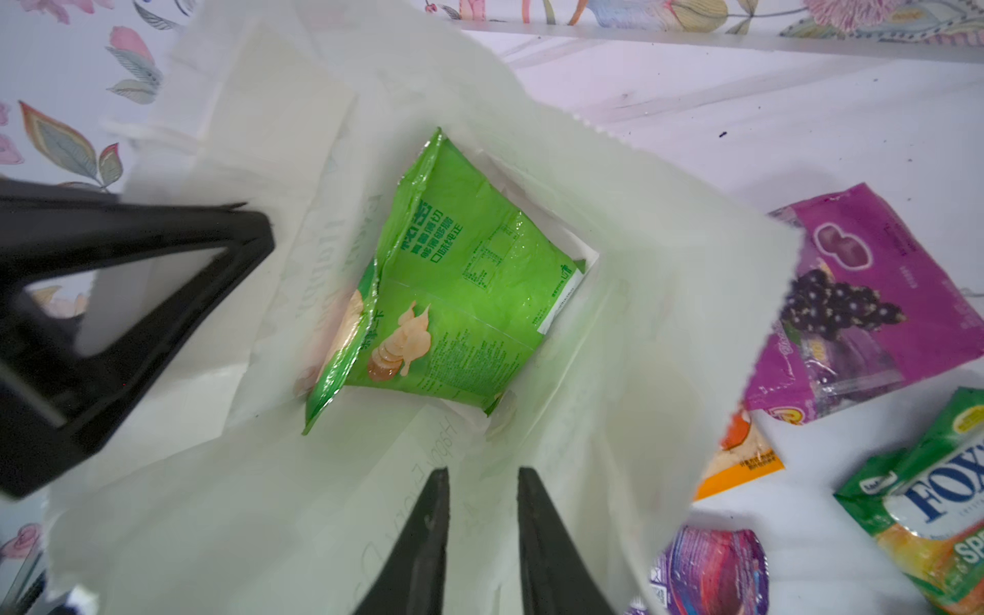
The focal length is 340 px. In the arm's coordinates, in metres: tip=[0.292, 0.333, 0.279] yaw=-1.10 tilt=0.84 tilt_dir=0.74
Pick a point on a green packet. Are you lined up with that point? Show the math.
Green packet: at (466, 287)
Going straight down, the gripper lands at: (554, 437)
Error right in the picture ≈ -0.047 m
Error up in the picture ≈ 0.105 m
Picture right, in the arm's axes = (cos(yaw), sin(yaw)) = (cos(-1.10), sin(-1.10)) = (0.454, -0.891)
Picture up, in the arm's axes = (-sin(yaw), cos(yaw)) = (0.891, 0.454)
Move = error right × picture right + error up × picture up = -0.047 × (0.454, -0.891) + 0.105 × (0.891, 0.454) = (0.072, 0.090) m
New position = tip + move = (0.292, 0.333) + (0.072, 0.090) = (0.364, 0.423) m
Length of the move = √(0.072² + 0.090²) = 0.115 m
Lined up (within 0.02 m)? 0.115 ≥ 0.02, so no
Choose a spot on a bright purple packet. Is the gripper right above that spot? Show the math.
Bright purple packet: at (876, 325)
Going straight down, the gripper lands at: (554, 437)
Error right in the picture ≈ 0.236 m
Error up in the picture ≈ 0.073 m
Picture right, in the arm's axes = (cos(yaw), sin(yaw)) = (cos(-1.10), sin(-1.10)) = (0.454, -0.891)
Picture up, in the arm's axes = (-sin(yaw), cos(yaw)) = (0.891, 0.454)
Move = error right × picture right + error up × picture up = 0.236 × (0.454, -0.891) + 0.073 × (0.891, 0.454) = (0.172, -0.177) m
New position = tip + move = (0.292, 0.333) + (0.172, -0.177) = (0.464, 0.156) m
Length of the move = √(0.172² + (-0.177)²) = 0.247 m
Lined up (within 0.02 m)? 0.247 ≥ 0.02, so no
